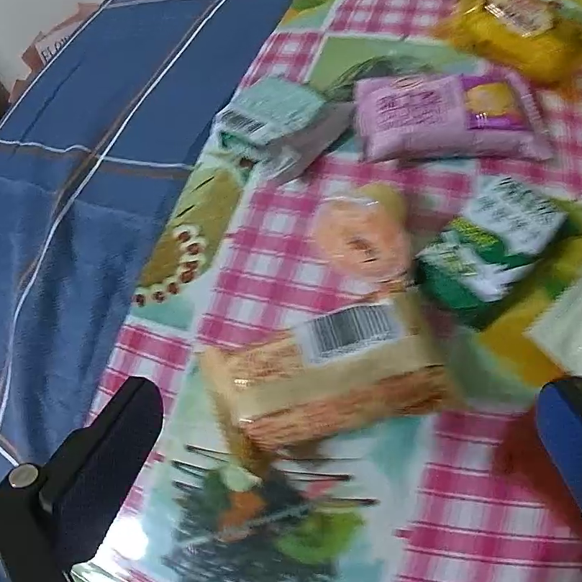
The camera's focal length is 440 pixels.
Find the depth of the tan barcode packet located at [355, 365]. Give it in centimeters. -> 17cm.
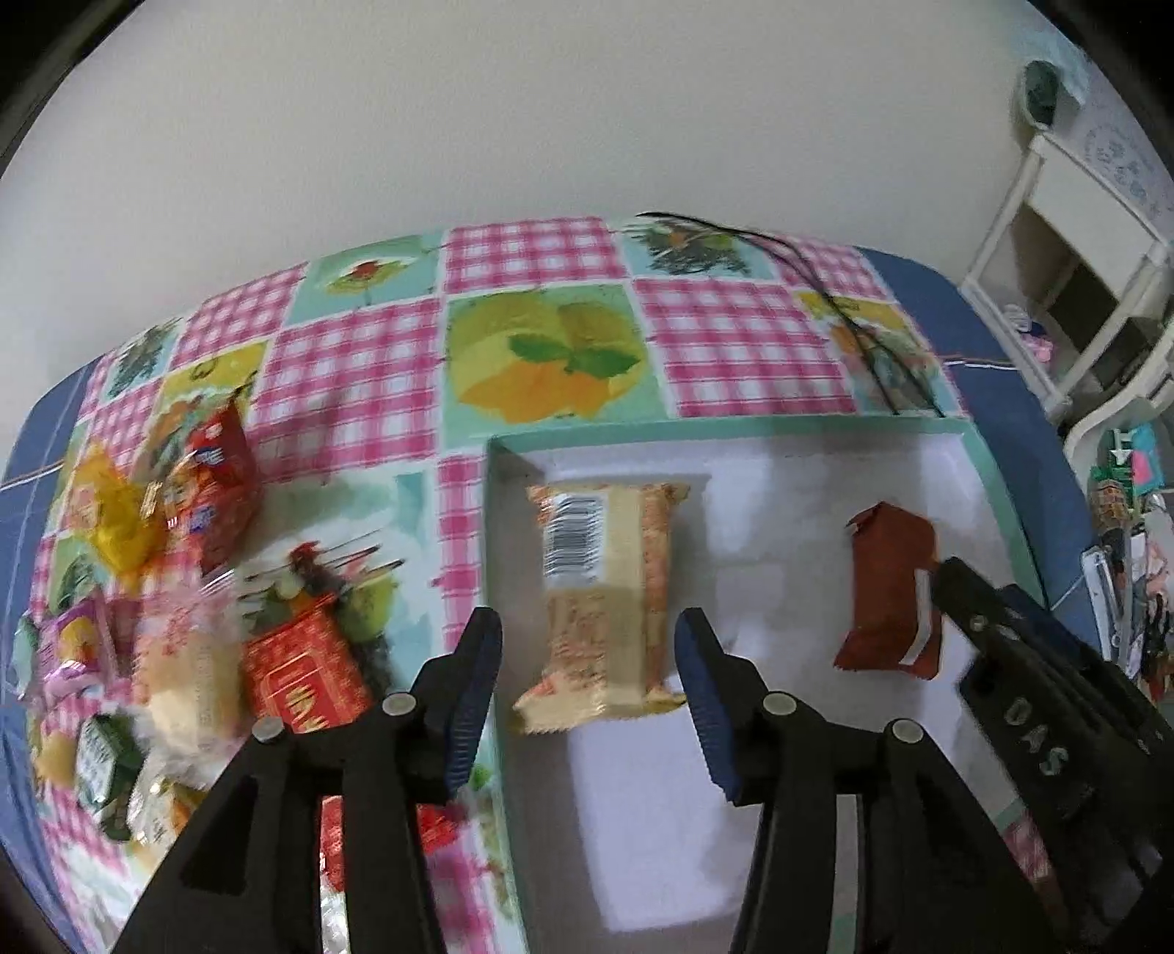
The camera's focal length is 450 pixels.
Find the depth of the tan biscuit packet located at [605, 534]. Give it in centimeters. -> 16cm.
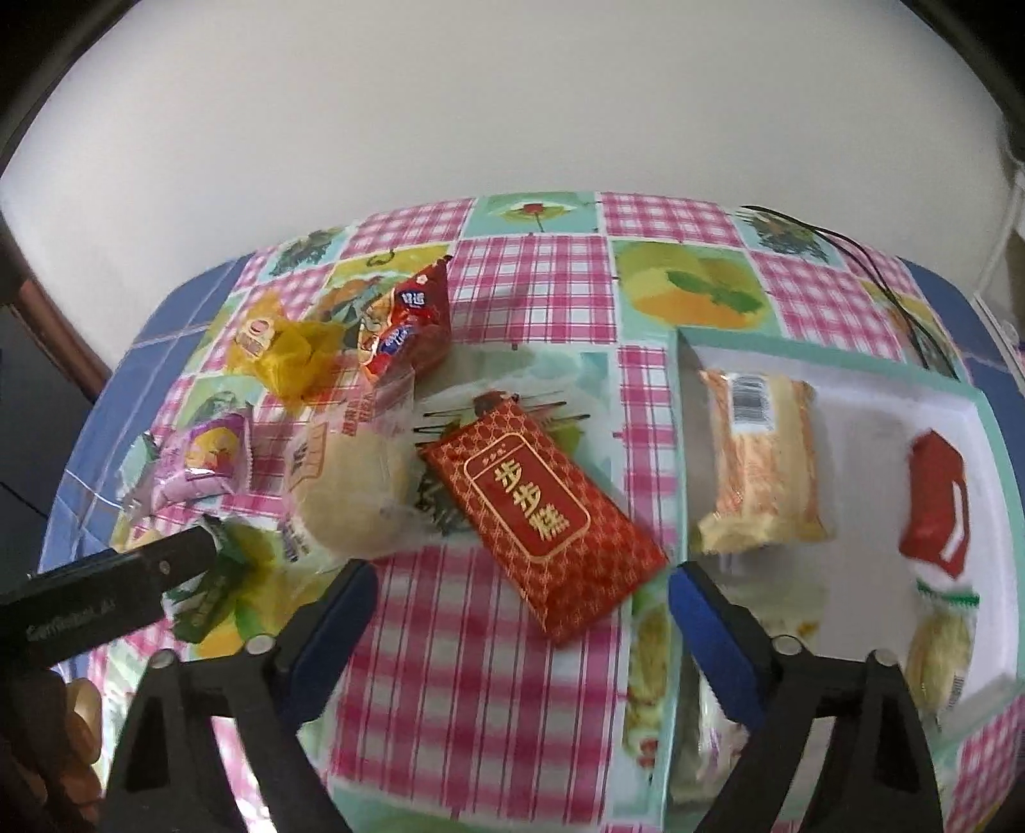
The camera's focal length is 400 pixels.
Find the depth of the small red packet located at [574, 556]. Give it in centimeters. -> 16cm.
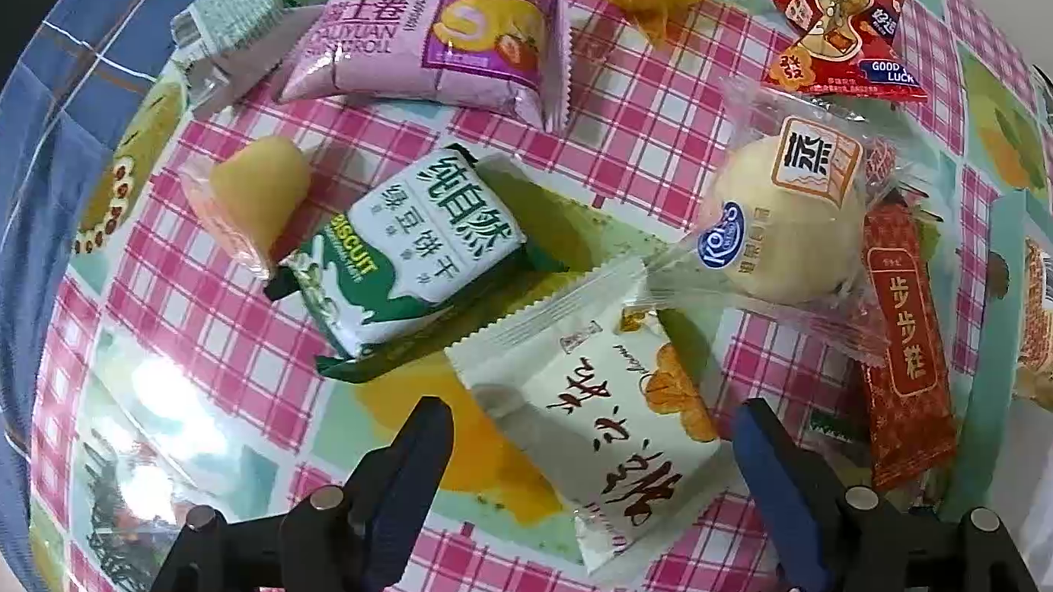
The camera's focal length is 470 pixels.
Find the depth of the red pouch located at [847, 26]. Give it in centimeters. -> 15cm.
